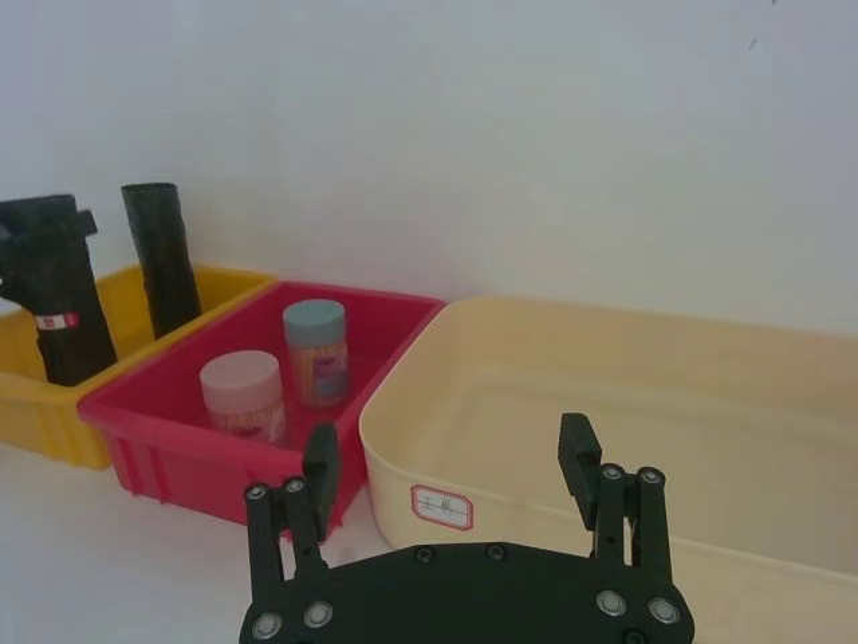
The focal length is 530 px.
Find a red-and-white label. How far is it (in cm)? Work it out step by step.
Pixel: (445, 509)
Opposite edges: (411, 500), (472, 515)
Apparent span = √((472 − 411)² + (515 − 500)²) = 63 px
True span ≈ 3.1 cm
Distance = focal length × true span / apparent span = 530 × 3.1 / 63 = 26.1 cm
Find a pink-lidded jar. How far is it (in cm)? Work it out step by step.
Pixel: (243, 388)
Opposite edges: (205, 403), (281, 394)
Apparent span = √((281 − 205)² + (403 − 394)²) = 77 px
True span ≈ 4.6 cm
Distance = focal length × true span / apparent span = 530 × 4.6 / 77 = 31.7 cm
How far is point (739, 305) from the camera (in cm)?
41.6
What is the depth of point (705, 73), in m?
0.361
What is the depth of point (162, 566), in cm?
30.3
